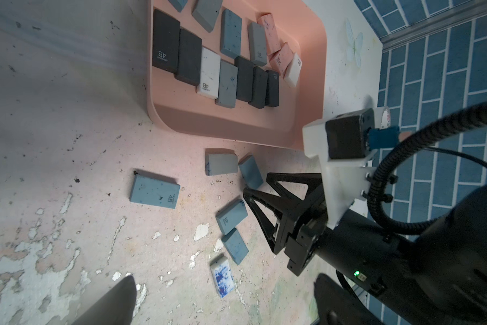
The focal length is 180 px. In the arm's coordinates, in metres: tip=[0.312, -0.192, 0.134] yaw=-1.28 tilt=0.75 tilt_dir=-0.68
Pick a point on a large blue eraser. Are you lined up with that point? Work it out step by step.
Large blue eraser: pixel (155, 192)
Where the gripper would land if lowered vertically: (154, 219)
Gap right in the picture ≈ -0.001 m
Gap up in the picture ≈ 0.027 m
Picture right, in the arm's axes = (cos(yaw), sin(yaw)) = (cos(-1.28), sin(-1.28)) = (0.287, -0.958)
Picture up, in the arm's axes = (-sin(yaw), cos(yaw)) = (0.958, 0.287)
Move = gap right × picture right + gap up × picture up = -0.001 × (0.287, -0.958) + 0.027 × (0.958, 0.287) = (0.026, 0.009) m
New position = tip + move = (0.312, -0.192) + (0.026, 0.009) = (0.338, -0.183) m
Distance to move = √(0.026² + 0.009²) = 0.028 m
Lined up (within 0.02 m)? 0.028 ≥ 0.02, so no
